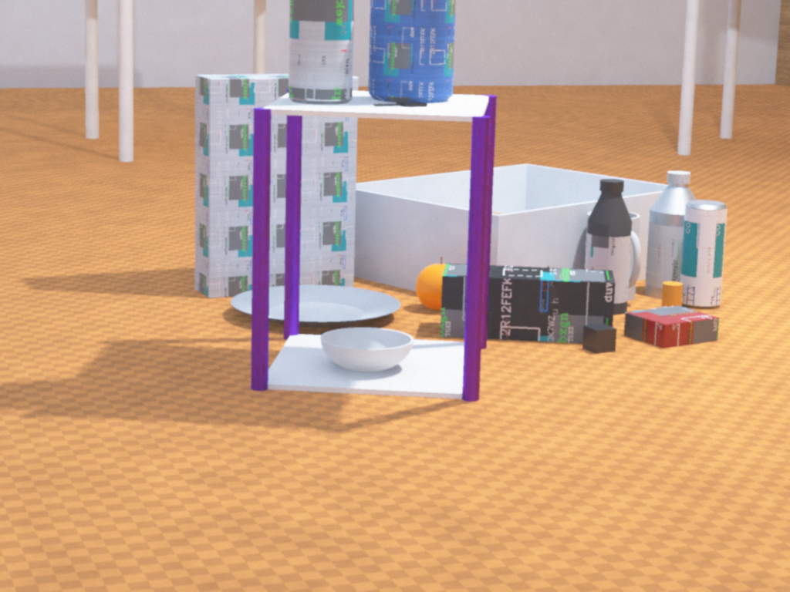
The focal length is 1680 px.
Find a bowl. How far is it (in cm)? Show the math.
Location: (366, 338)
Endpoints: (323, 349), (410, 349)
Span in the image = 410 − 323 = 87 px
Physical span ≈ 9.1 cm
Distance = focal length × physical span / span in the image = 1680 × 9.1 / 87 = 175.7 cm
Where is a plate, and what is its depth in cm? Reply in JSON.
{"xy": [325, 305], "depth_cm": 208.9}
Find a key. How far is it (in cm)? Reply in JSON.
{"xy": [404, 104], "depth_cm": 170.8}
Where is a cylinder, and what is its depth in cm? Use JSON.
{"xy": [671, 294], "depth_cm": 212.1}
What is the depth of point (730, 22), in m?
3.983
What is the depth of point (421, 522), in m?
1.340
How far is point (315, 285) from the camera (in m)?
2.144
